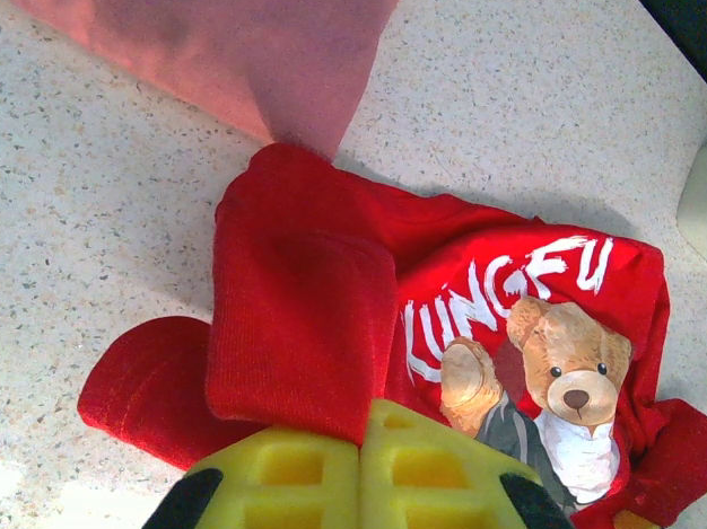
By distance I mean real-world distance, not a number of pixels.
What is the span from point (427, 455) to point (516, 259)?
0.292 m

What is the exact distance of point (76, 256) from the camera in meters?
0.243

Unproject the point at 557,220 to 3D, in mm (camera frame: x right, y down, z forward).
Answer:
(186, -40, 400)

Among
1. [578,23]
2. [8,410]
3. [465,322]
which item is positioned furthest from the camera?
[578,23]

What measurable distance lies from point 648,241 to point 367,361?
1.580 ft

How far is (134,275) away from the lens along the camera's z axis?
0.839ft

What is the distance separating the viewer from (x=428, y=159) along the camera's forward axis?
1.116 feet

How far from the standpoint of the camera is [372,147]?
0.320 m

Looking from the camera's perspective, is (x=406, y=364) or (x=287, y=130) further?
(x=406, y=364)

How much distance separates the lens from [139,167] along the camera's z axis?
0.256 meters

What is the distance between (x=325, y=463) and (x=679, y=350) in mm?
554

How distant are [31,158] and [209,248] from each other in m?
0.104

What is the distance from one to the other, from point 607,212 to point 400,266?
25.6 cm

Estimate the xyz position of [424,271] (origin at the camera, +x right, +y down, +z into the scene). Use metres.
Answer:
(0.048, 0.005, 0.299)

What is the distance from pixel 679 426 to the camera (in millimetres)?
417

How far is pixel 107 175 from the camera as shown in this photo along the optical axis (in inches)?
9.82

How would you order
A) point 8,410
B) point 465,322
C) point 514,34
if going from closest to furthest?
point 8,410 → point 465,322 → point 514,34

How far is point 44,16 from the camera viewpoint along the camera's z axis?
0.716ft

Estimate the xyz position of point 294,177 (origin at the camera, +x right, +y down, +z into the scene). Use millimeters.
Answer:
(-30, -44, 224)

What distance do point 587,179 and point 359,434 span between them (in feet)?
1.389

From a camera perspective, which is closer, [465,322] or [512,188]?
[465,322]

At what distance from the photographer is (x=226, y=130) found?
10.89 inches

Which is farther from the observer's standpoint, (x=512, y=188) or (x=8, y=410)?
(x=512, y=188)
